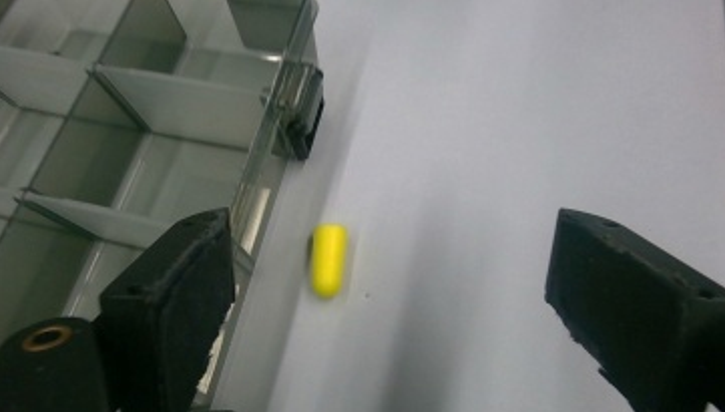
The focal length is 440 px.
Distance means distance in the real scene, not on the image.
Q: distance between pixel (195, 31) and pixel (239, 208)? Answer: approximately 0.102 m
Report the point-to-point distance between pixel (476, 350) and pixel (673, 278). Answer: approximately 0.092 m
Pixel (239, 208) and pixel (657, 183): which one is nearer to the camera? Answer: pixel (239, 208)
